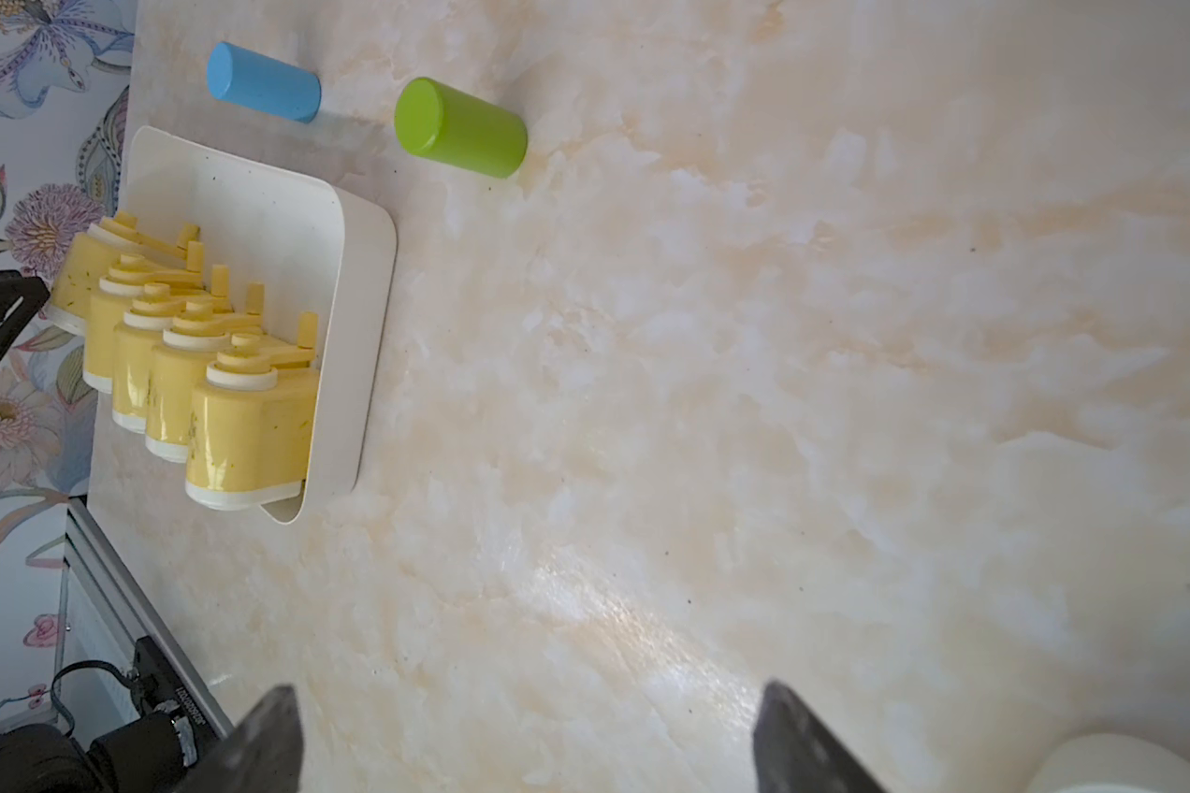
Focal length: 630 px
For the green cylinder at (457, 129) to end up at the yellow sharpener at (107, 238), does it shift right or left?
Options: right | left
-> left
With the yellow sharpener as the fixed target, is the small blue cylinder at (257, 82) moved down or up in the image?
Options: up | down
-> down
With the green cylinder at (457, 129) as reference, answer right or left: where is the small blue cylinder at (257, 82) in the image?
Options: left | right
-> left
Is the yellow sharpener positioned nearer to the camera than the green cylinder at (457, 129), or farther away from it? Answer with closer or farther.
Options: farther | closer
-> farther
